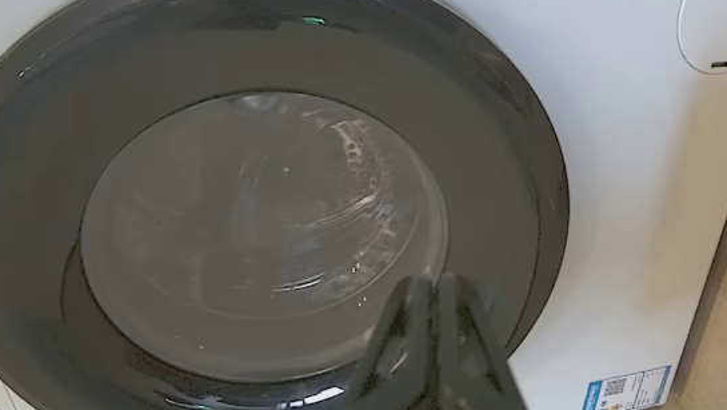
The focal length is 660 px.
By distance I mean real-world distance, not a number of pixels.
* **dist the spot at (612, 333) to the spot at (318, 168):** 38 centimetres
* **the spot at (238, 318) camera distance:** 61 centimetres
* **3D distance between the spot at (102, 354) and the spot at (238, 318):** 11 centimetres
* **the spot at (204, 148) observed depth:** 52 centimetres
